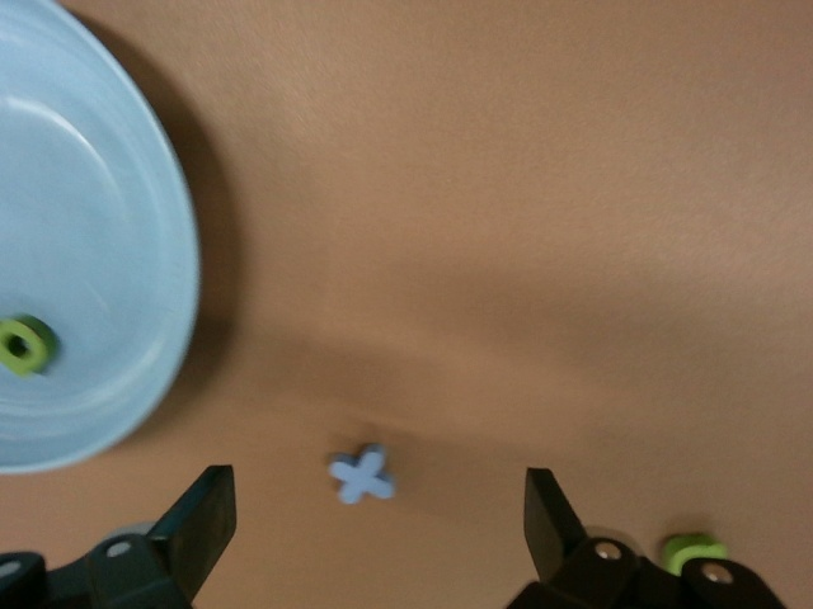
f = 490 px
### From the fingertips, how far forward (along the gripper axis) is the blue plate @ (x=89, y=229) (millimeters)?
47 millimeters forward.

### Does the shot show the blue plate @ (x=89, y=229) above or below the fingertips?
In the shot, the blue plate @ (x=89, y=229) is above the fingertips.

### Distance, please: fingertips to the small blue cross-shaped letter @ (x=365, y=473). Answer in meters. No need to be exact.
About 0.06 meters straight-line.

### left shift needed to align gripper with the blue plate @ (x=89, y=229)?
yes

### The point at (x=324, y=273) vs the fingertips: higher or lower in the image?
In the image, the point at (x=324, y=273) appears higher than the fingertips.

